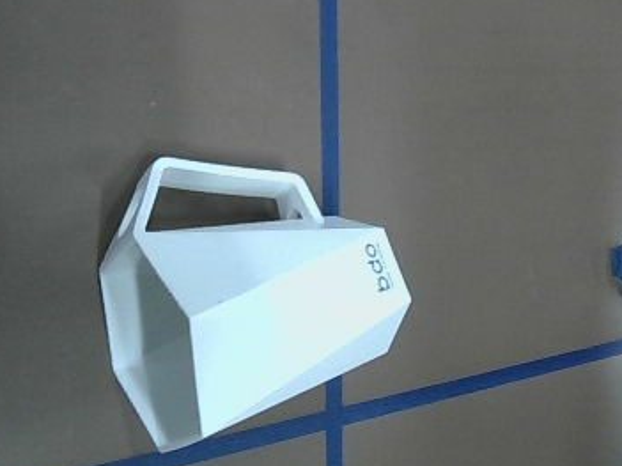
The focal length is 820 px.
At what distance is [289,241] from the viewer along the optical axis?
31.6 cm

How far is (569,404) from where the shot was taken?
50.2 centimetres

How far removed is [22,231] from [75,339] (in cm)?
4.9

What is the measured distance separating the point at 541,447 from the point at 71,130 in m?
0.335

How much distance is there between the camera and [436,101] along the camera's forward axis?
418 mm

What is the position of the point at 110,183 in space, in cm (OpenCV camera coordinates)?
(-8.1, -2.0, 33.1)

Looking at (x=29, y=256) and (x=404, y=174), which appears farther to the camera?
(x=404, y=174)

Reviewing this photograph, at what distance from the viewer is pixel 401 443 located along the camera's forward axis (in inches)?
16.98

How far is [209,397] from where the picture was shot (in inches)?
11.03

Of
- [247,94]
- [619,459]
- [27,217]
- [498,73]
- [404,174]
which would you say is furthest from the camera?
[619,459]

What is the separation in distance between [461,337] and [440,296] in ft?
0.097

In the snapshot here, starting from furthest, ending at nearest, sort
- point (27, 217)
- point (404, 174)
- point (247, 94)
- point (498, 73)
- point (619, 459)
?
point (619, 459) > point (498, 73) > point (404, 174) > point (247, 94) > point (27, 217)

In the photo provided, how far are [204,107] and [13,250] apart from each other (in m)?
0.099

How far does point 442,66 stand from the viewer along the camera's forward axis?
417 mm

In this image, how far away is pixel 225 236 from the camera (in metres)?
0.307

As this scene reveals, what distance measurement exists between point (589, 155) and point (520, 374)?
13.5 centimetres

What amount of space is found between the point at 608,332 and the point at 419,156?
0.631ft

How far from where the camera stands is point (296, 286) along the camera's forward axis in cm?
30.4

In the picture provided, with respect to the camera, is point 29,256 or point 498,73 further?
point 498,73

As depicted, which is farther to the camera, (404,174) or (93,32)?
(404,174)

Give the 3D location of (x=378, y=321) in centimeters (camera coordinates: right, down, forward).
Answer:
(2.7, 3.6, 32.9)

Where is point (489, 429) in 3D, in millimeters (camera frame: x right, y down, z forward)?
(102, 112, 466)

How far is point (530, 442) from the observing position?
0.486 m
